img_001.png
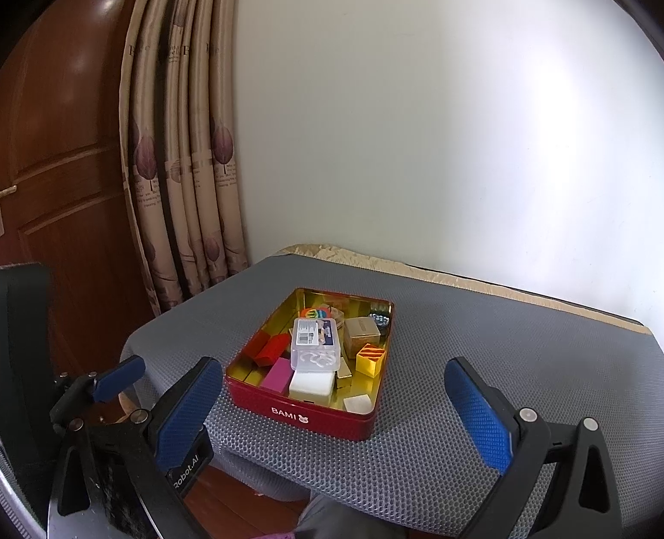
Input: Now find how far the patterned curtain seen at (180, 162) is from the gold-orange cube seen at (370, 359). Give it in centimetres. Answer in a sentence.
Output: That's roughly 56.6 centimetres.
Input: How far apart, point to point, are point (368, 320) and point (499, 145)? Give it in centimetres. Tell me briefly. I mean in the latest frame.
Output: Estimated: 41.8 centimetres.
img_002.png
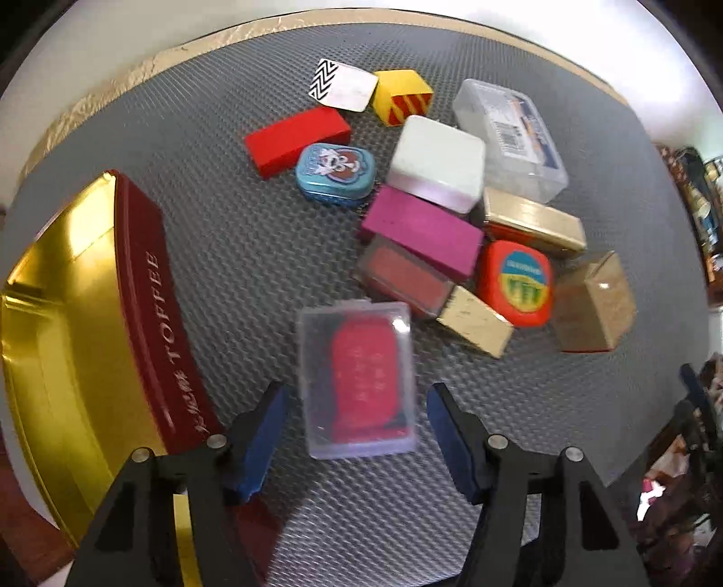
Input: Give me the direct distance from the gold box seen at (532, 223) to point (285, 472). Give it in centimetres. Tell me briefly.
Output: Best guess: 24.7 centimetres.
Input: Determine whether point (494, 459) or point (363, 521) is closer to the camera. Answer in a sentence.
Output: Point (494, 459) is closer to the camera.
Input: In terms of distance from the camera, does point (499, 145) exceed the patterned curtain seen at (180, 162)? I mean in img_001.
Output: no
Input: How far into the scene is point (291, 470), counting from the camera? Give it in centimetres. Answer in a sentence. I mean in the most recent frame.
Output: Its depth is about 15.8 centimetres.
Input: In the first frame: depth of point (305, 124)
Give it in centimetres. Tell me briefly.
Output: 50.2 centimetres or so.
